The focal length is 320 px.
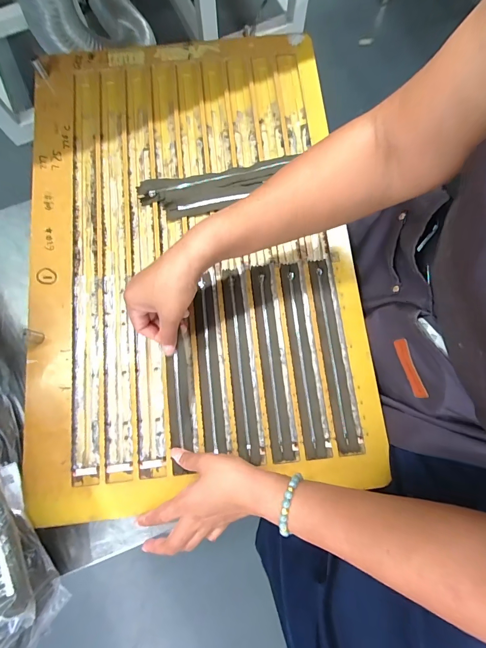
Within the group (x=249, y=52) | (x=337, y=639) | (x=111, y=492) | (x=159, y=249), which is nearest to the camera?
(x=337, y=639)

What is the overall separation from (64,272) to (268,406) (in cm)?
33.8

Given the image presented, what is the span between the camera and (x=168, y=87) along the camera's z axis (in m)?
0.522

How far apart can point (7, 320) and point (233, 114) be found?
46.4 centimetres

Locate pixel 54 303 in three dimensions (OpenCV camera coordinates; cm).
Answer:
(-25.9, -2.8, 44.5)

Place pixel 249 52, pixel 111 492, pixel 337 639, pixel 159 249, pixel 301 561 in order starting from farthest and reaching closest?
pixel 249 52
pixel 159 249
pixel 111 492
pixel 301 561
pixel 337 639

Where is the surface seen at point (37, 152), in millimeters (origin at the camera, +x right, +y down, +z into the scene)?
(-314, -262, 494)

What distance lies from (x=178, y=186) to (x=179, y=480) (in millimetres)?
402

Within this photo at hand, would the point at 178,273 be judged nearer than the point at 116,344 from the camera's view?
Yes

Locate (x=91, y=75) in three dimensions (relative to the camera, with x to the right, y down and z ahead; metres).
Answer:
(-0.245, -0.403, 0.524)

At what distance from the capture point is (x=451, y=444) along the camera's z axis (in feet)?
1.149

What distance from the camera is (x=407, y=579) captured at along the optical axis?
25.5cm

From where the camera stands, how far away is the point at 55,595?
1.152 ft

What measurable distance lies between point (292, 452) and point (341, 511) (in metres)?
0.114

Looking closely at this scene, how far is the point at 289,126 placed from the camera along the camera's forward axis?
0.505 metres

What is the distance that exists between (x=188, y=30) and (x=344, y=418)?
1649 millimetres

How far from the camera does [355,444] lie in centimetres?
40.3

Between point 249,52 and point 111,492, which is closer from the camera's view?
point 111,492

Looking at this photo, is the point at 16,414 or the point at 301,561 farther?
the point at 16,414

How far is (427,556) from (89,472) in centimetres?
36.4

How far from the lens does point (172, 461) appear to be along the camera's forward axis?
15.64 inches

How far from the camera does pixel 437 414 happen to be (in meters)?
0.359

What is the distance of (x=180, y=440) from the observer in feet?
1.333
